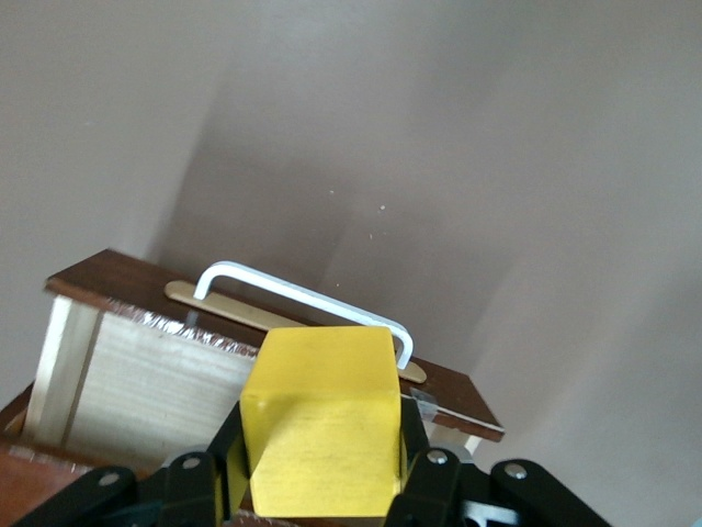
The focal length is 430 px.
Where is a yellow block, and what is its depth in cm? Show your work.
Pixel: (321, 424)
Edge pixels: (241, 426), (400, 421)
Apparent size = √((400 − 241)² + (426 − 421)²) = 159 px
True size ≈ 5.1 cm
Distance from the camera = focal length × true size ÷ apparent size = 430 × 5.1 ÷ 159 = 13.8 cm
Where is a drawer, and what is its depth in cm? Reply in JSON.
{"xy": [165, 384], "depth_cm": 35.2}
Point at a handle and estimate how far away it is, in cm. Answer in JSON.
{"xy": [302, 295], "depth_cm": 30.6}
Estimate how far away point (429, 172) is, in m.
0.43
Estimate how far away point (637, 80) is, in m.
0.41
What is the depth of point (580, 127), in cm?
42.5
